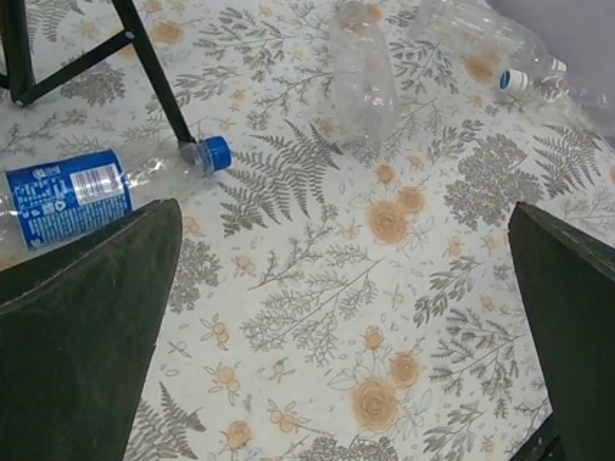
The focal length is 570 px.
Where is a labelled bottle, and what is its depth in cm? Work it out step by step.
Location: (450, 20)
Opposite edges: (420, 8), (565, 67)
Apparent size = √((565 − 420)² + (67 − 8)²) = 157 px
Physical size ≈ 20.9 cm
Distance from the camera = focal length × physical size ÷ apparent size = 570 × 20.9 ÷ 157 = 75.9 cm
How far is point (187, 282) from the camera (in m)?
0.465
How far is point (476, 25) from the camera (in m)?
0.778
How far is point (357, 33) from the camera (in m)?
0.690
